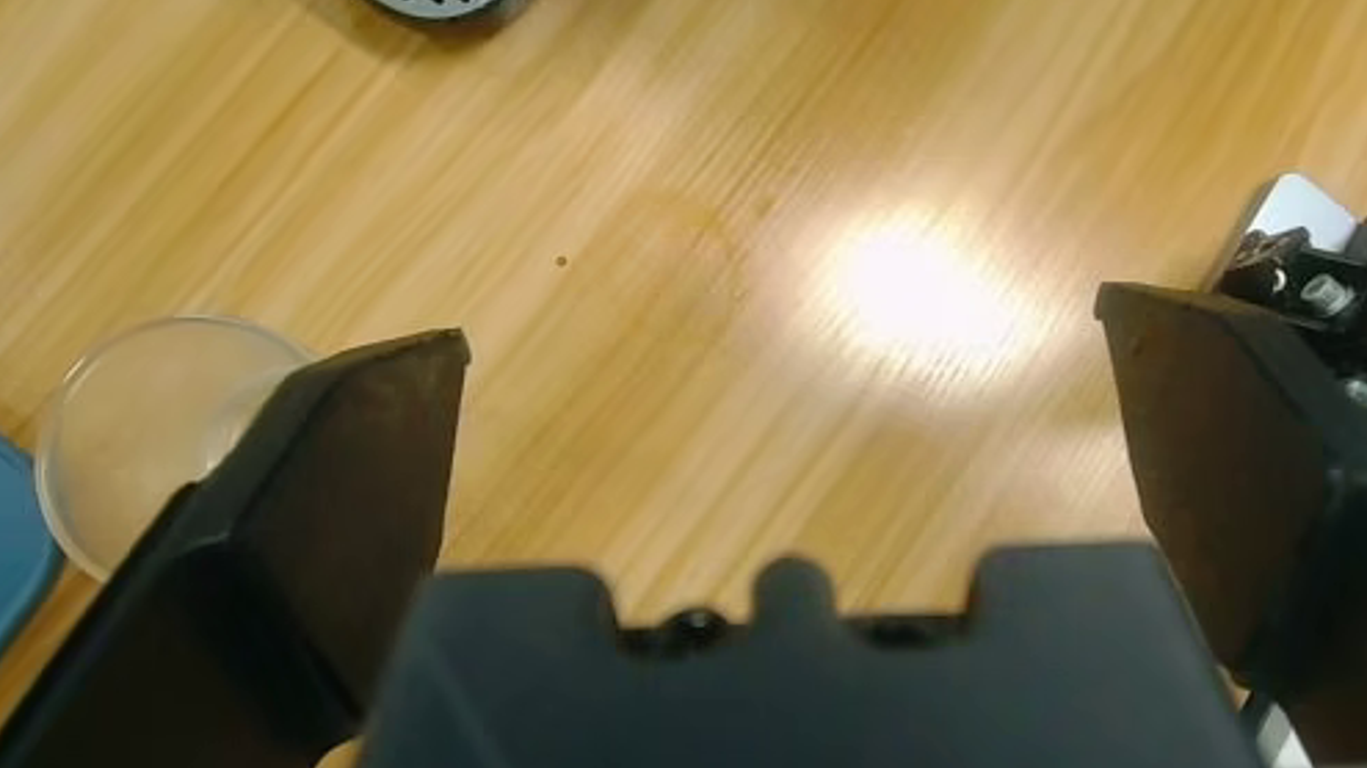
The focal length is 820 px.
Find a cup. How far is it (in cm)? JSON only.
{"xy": [158, 432], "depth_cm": 20.9}
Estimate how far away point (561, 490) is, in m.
0.30
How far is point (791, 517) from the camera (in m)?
0.31
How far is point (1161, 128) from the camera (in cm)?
34.8
